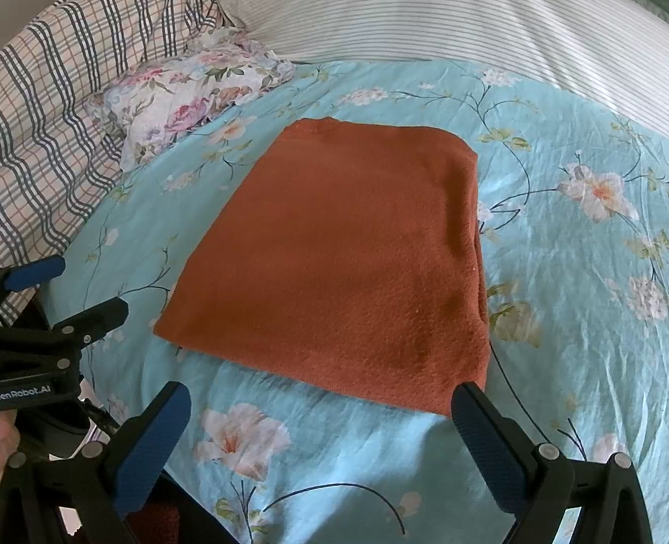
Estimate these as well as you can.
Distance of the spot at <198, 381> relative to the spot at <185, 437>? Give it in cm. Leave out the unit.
4.2
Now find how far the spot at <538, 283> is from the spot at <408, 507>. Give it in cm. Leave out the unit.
17.5
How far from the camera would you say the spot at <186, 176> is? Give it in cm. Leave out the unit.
40.8
